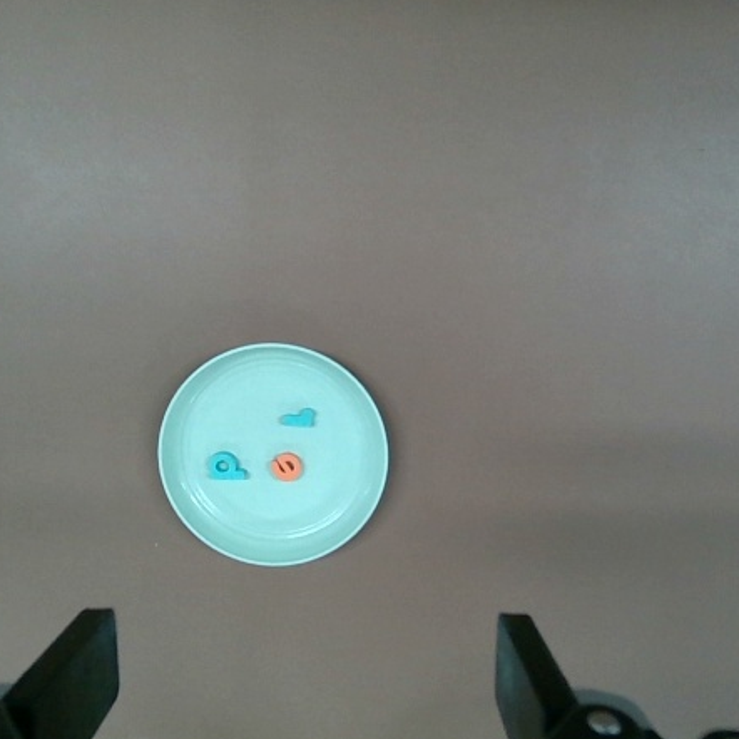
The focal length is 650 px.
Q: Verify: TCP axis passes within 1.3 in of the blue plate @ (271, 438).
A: No
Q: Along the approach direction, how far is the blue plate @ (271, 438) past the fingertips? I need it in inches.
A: 16.2
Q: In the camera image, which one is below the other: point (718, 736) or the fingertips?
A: Point (718, 736)
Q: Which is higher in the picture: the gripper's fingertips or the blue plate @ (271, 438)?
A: The blue plate @ (271, 438)
